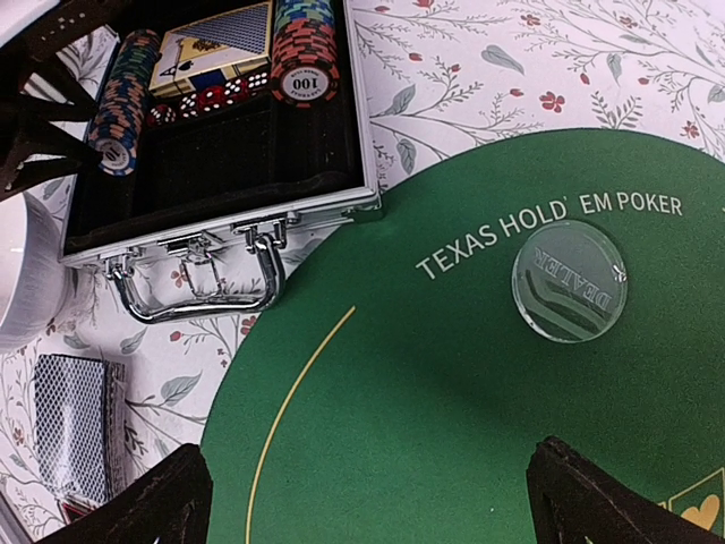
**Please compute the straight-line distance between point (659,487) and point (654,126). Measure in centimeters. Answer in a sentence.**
The distance of point (659,487) from point (654,126) is about 21.4 centimeters.

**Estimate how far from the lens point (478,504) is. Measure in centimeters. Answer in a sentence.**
Point (478,504) has a depth from the camera of 15.3 centimeters.

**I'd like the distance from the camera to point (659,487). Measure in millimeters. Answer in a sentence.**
From the lens, point (659,487) is about 136 millimeters away.

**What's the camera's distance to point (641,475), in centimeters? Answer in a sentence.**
Along the camera's viewing axis, point (641,475) is 14.1 centimeters out.

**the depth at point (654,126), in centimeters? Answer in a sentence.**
The depth of point (654,126) is 18.8 centimeters.

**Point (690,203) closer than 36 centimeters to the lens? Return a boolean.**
True

